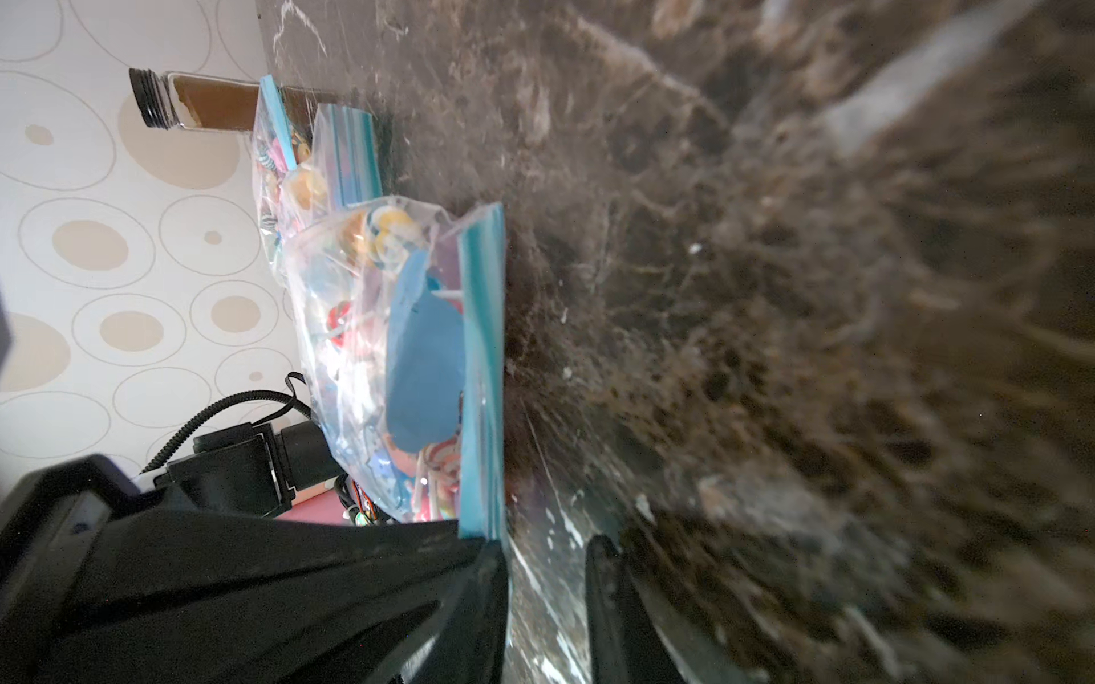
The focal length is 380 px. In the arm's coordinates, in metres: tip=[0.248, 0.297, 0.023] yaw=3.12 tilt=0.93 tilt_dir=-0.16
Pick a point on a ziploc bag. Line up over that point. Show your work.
Ziploc bag: at (374, 262)
Where the gripper would land: (588, 530)
Offset right in the picture ≈ -0.086 m
Offset up in the picture ≈ 0.057 m
Picture right, in the arm's axes = (cos(yaw), sin(yaw)) = (cos(3.12), sin(3.12)) = (-1.000, 0.022)
Picture up, in the arm's axes = (-sin(yaw), cos(yaw)) = (-0.022, -1.000)
Move = offset right × picture right + offset up × picture up = -0.086 × (-1.000, 0.022) + 0.057 × (-0.022, -1.000) = (0.085, -0.059) m
New position = tip + move = (0.248, 0.297) + (0.085, -0.059) = (0.333, 0.238) m
Distance to move = √(0.085² + (-0.059)²) = 0.103 m
Lined up before moving (within 0.02 m)? 0.103 ≥ 0.02, so no
